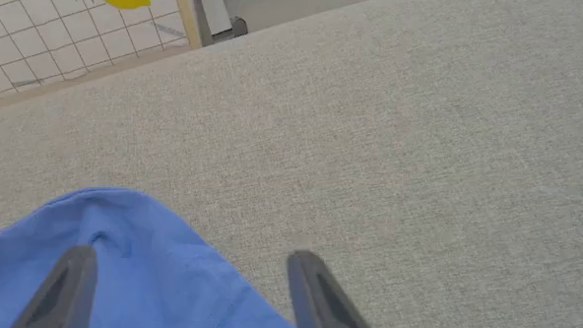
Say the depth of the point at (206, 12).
About 94.1 centimeters.

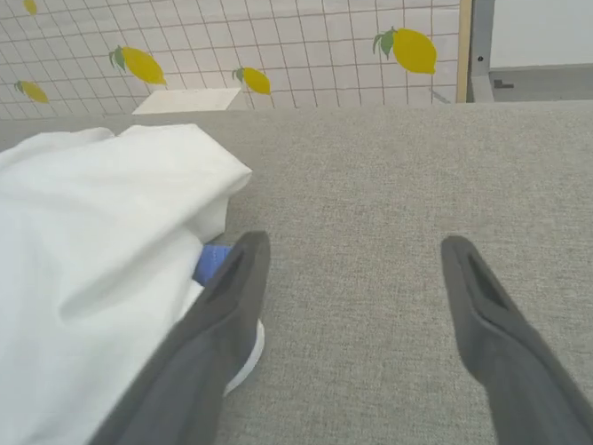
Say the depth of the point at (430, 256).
About 23.2 centimeters.

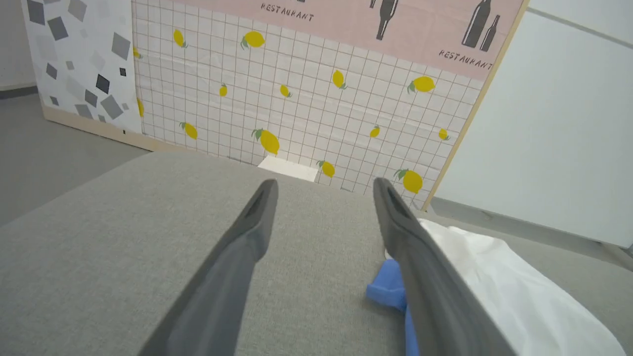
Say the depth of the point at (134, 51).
About 91.9 centimeters.

